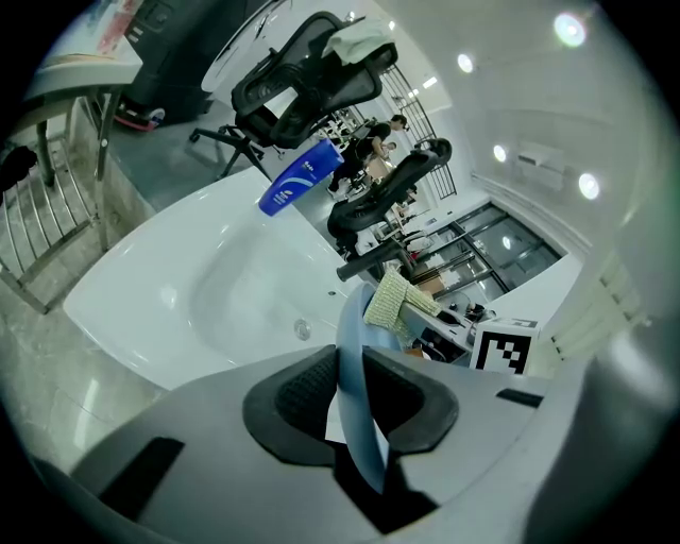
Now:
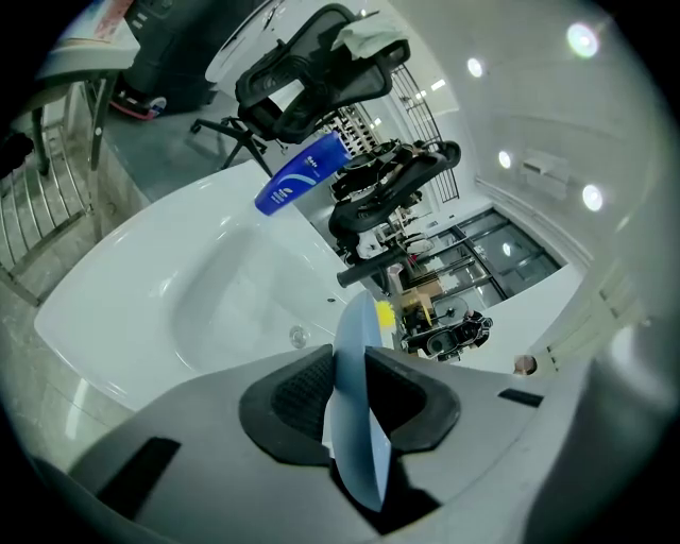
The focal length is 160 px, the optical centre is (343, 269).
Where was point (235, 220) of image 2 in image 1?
[238, 224]
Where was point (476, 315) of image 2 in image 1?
[478, 307]
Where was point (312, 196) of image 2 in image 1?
[311, 196]
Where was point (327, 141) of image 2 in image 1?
[321, 147]
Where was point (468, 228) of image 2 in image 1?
[466, 224]
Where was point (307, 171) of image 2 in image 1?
[305, 174]
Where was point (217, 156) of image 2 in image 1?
[216, 164]
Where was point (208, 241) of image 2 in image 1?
[220, 239]
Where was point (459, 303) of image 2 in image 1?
[461, 298]
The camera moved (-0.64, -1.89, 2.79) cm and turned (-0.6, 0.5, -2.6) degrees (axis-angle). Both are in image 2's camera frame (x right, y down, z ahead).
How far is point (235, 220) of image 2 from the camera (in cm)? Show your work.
Match in image 1: (238, 224)
Lens distortion: too large to triangulate
Depth ≈ 21.5 cm
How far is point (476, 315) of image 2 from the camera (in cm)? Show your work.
Match in image 1: (478, 307)
Lens distortion: too large to triangulate
Depth ≈ 194.9 cm
